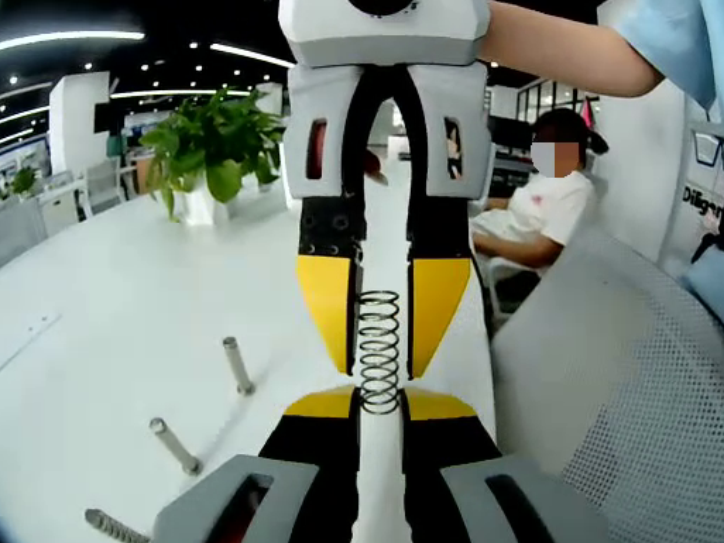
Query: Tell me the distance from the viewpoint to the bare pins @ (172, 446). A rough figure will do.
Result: 14 cm
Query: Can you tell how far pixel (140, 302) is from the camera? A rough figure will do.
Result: 33 cm
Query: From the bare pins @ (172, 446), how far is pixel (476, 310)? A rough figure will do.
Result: 34 cm
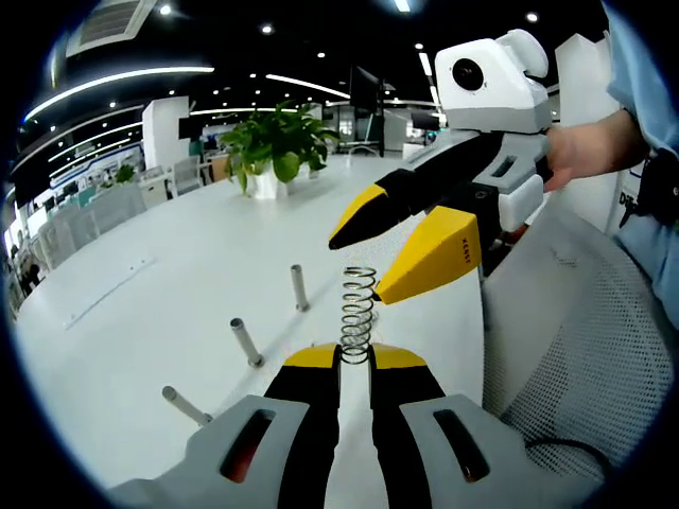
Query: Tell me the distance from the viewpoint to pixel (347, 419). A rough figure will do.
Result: 14 cm
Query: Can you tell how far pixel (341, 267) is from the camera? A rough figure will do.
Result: 33 cm
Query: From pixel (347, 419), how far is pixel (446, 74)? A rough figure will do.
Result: 26 cm
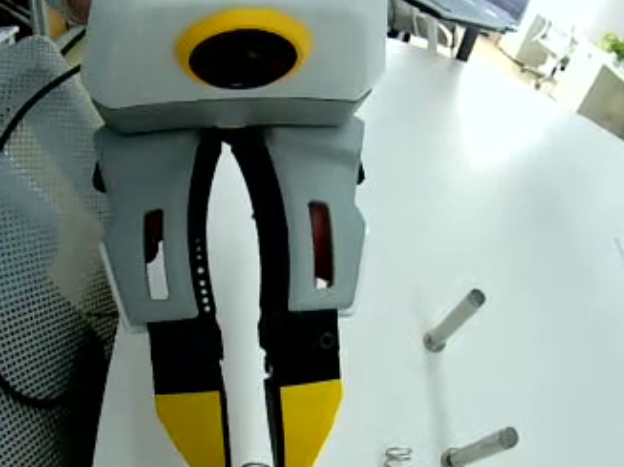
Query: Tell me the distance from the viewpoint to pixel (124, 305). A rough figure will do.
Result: 11 cm
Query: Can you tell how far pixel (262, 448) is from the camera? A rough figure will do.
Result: 19 cm
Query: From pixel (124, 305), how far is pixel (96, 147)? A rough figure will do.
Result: 5 cm
